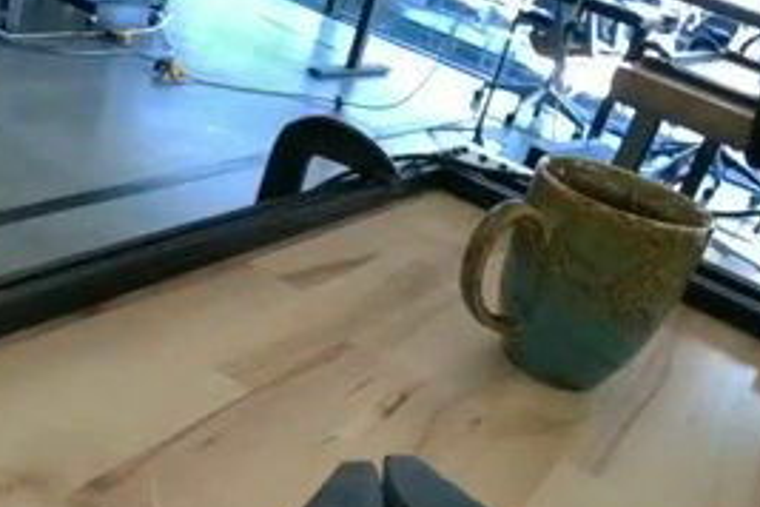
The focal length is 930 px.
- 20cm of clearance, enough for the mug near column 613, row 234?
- Yes.
